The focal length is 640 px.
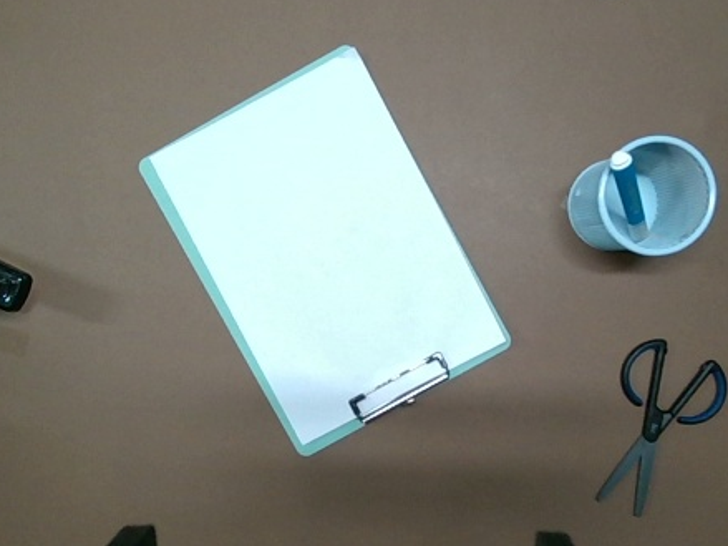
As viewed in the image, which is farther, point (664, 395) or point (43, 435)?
point (43, 435)

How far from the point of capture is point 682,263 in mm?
568

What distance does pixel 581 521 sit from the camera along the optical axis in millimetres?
572

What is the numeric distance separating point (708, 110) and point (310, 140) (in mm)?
358

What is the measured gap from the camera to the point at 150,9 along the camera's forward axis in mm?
600

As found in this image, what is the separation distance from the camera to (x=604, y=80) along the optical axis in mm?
574

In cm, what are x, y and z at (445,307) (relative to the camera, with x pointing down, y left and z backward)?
(3.2, -7.4, -57.9)

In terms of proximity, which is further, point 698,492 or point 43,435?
point 43,435

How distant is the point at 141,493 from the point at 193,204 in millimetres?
274

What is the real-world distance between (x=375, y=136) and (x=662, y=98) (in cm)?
25.9

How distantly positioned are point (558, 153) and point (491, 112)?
70 millimetres

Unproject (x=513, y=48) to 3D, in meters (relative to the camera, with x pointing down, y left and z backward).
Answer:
(-0.200, -0.134, -0.579)

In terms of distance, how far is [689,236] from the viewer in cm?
47.7

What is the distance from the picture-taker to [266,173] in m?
0.591

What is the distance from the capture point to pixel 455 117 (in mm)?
582

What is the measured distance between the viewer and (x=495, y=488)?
578 millimetres

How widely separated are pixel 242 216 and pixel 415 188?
0.158 m

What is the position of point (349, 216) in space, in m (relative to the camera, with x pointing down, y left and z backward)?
(-0.050, 0.013, -0.586)

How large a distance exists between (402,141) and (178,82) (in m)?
0.210

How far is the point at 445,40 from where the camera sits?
1.913 feet
